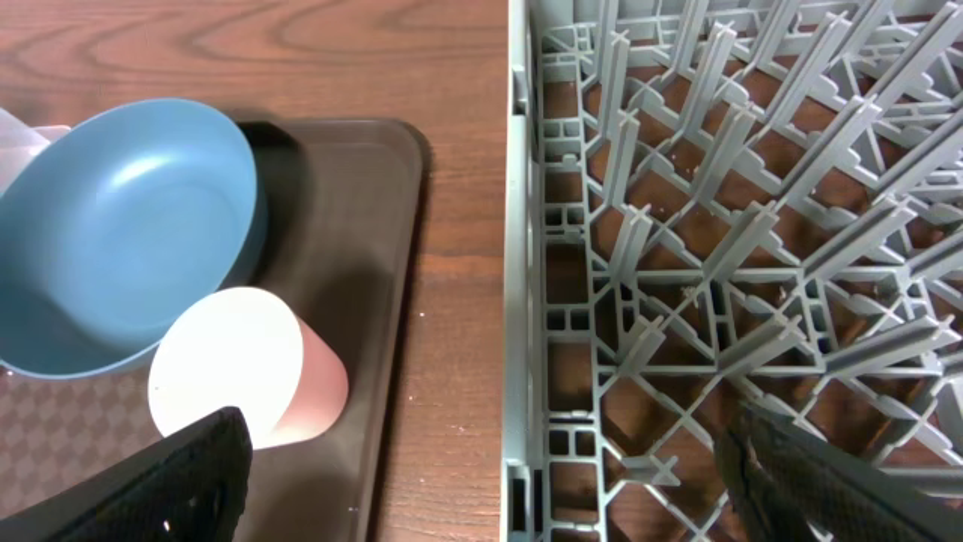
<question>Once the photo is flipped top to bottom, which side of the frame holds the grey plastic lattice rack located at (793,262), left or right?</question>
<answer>right</answer>
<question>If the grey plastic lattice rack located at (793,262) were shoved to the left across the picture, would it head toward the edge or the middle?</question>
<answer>the middle</answer>
